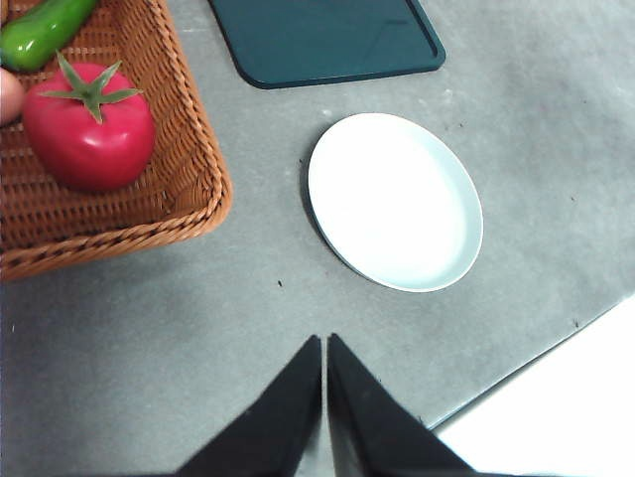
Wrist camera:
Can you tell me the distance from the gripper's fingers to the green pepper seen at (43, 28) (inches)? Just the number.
14
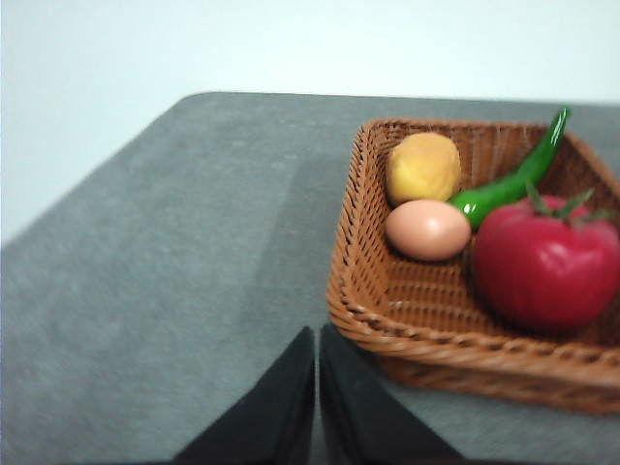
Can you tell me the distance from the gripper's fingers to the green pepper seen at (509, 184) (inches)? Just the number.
12
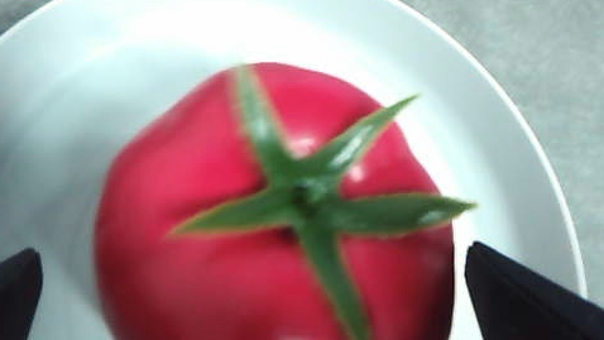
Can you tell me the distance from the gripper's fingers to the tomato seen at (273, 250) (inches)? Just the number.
1
